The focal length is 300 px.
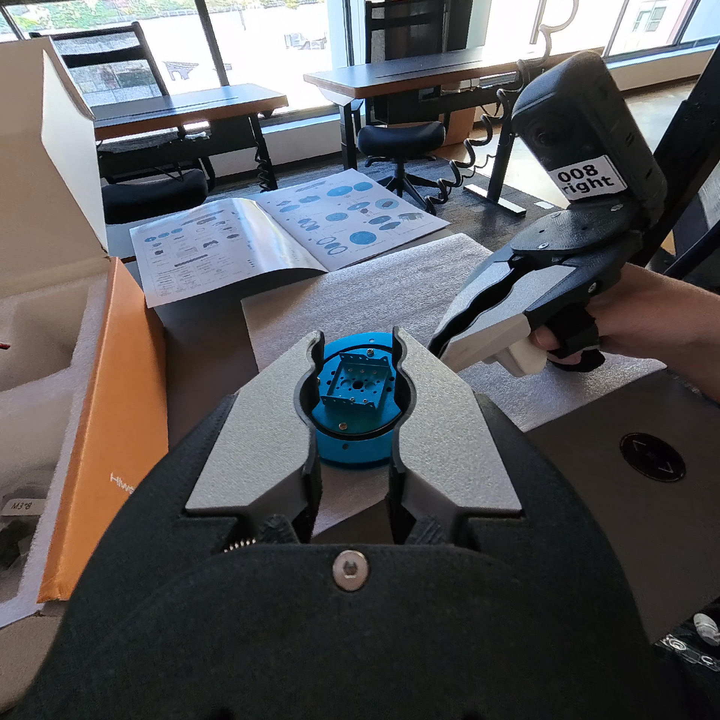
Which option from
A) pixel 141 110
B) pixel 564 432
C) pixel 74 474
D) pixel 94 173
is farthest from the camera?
pixel 141 110

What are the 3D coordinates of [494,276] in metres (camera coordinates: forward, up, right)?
(0.210, 0.058, 0.093)

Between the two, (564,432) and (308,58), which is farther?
(308,58)

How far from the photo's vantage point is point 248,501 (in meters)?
0.064

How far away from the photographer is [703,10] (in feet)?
12.434

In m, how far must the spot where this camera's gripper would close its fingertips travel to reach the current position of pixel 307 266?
0.253

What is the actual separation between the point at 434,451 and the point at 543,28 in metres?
0.786

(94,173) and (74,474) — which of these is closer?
(74,474)

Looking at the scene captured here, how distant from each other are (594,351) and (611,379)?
31 mm

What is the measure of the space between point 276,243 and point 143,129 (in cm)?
100.2

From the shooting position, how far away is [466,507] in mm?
63

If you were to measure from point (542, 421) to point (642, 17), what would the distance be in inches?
243.83

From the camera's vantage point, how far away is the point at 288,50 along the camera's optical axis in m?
2.639

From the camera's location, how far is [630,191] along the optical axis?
183 millimetres

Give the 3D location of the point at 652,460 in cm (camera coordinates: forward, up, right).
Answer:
(19.9, -6.6, 19.3)

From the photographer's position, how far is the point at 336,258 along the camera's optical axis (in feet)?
1.333

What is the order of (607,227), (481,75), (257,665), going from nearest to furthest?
(257,665) < (607,227) < (481,75)

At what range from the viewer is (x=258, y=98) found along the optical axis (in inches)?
42.15

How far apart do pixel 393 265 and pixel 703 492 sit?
32.6 cm

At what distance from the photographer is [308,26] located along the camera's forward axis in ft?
8.498

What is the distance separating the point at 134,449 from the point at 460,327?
8.69 inches

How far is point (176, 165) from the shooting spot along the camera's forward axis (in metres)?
1.110

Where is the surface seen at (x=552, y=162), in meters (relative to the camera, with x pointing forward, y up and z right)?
(0.193, 0.126, 0.123)

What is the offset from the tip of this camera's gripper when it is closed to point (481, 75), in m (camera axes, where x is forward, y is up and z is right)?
(1.069, 1.136, 0.493)

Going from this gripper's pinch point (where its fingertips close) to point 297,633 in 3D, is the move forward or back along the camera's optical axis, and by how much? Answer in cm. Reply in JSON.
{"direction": "back", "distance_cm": 10.9}

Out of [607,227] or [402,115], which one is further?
[402,115]

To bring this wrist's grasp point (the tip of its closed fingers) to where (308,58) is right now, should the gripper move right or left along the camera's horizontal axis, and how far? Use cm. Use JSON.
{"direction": "left", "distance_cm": 46.8}
